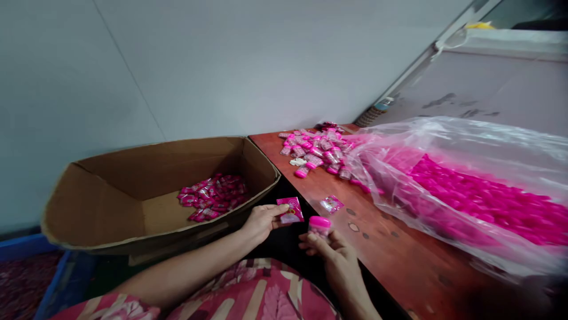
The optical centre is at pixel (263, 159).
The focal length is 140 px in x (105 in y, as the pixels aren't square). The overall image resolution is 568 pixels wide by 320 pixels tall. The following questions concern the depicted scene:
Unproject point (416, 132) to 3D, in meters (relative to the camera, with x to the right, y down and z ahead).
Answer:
(0.486, -0.112, 0.438)

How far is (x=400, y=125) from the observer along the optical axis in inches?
20.05

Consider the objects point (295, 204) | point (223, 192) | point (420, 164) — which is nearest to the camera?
point (295, 204)

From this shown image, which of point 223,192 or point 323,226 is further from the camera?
point 223,192

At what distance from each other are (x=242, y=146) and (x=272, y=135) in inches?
6.39

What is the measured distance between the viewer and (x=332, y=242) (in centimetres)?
26.0

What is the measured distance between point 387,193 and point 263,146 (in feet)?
1.58

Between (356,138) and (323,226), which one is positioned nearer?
(323,226)

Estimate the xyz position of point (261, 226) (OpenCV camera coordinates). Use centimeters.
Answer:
(-0.5, 17.4, 26.9)

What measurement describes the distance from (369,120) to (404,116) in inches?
6.70

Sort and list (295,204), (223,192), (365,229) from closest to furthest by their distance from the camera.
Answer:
(295,204) → (365,229) → (223,192)

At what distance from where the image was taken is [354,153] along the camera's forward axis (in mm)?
504

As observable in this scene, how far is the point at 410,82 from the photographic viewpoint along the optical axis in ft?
2.47

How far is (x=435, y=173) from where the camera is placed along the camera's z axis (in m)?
0.52

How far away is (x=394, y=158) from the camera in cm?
46.0

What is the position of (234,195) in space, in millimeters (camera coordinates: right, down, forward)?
(-160, 267, 753)

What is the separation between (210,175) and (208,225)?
0.35 m

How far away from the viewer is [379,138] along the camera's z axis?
1.744 feet

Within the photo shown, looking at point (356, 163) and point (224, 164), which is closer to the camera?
point (356, 163)

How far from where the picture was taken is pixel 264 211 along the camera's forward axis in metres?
0.30

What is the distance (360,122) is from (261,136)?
2.523 feet

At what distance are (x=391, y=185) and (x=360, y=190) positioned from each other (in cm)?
9.0

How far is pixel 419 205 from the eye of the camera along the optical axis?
405mm
